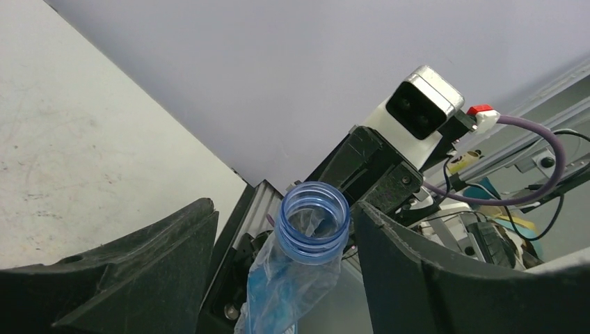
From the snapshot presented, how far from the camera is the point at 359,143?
0.23 meters

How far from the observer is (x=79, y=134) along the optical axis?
1.702ft

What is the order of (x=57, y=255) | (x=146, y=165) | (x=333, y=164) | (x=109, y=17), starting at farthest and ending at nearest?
1. (x=109, y=17)
2. (x=146, y=165)
3. (x=57, y=255)
4. (x=333, y=164)

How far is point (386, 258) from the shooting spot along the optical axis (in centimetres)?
9.6

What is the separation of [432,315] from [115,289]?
0.07 m

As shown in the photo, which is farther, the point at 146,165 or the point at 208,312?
the point at 146,165

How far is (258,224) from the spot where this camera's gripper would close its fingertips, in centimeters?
59.7

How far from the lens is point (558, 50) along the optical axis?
64.5 centimetres

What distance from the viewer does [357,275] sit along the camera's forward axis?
3.146 ft

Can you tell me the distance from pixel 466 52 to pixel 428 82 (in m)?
0.57

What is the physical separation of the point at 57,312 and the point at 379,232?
0.09m

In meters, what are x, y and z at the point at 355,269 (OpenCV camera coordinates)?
(0.199, 0.317, 0.966)

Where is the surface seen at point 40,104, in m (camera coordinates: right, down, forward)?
(-0.423, -0.112, 0.497)

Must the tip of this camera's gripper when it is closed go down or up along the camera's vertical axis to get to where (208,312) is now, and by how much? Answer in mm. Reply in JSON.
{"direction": "down", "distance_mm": 221}

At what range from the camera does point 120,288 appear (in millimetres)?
70

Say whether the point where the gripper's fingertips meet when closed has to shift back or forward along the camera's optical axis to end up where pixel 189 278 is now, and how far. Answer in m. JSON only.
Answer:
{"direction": "back", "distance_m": 0.035}

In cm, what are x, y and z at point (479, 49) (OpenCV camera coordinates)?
(40.7, -26.5, 65.2)

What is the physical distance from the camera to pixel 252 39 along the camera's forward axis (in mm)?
664

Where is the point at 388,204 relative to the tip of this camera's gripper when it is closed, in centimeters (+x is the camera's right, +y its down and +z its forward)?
(7.6, 0.8, 7.3)

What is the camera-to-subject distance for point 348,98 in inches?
27.78

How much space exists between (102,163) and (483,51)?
801mm

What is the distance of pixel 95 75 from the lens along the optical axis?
621 millimetres

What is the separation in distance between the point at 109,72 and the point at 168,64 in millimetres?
128

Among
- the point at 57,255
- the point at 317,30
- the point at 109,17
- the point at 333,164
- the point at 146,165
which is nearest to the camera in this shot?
the point at 333,164

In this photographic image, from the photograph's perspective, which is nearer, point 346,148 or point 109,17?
point 346,148

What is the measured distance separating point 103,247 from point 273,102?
67.2cm

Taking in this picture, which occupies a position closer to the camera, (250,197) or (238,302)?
(238,302)
